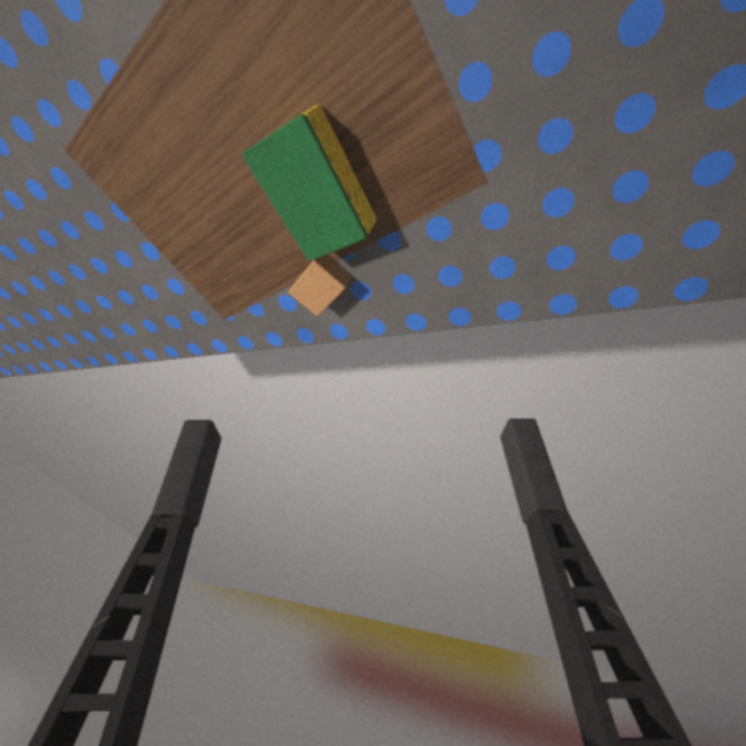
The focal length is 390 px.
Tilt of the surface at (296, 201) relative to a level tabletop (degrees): 0°
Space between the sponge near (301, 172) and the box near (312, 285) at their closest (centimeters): 0.7 cm
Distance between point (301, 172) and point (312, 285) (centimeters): 10.5 cm
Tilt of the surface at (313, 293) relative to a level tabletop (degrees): 0°
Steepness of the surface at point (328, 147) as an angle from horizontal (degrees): 89°
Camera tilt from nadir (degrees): 47°
